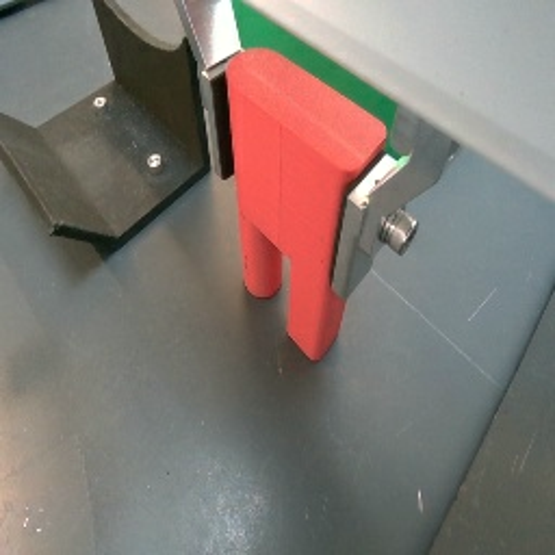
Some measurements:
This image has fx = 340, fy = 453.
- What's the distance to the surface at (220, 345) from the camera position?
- 188 millimetres.
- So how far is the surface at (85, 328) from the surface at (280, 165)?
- My estimate is 139 millimetres.
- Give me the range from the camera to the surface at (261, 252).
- Around 178 millimetres.
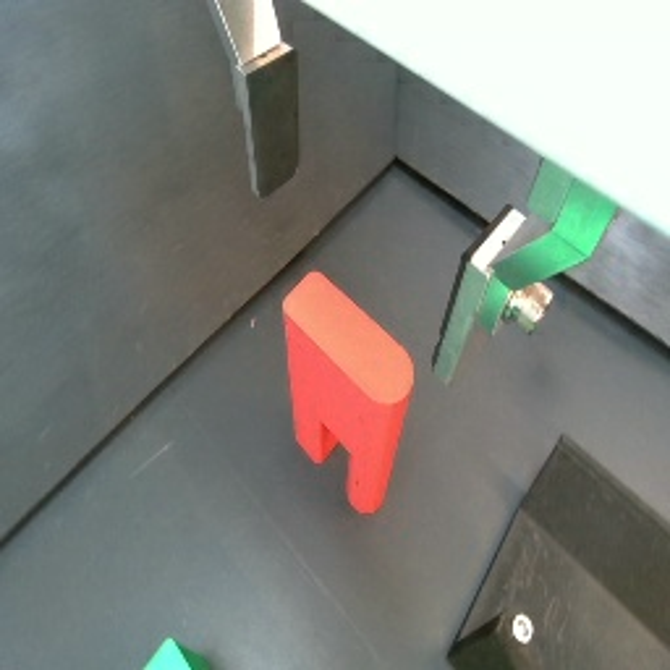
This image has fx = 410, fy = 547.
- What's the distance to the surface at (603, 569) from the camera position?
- 219 millimetres.
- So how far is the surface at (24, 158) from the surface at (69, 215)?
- My estimate is 30 millimetres.
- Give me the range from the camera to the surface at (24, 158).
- Around 229 millimetres.
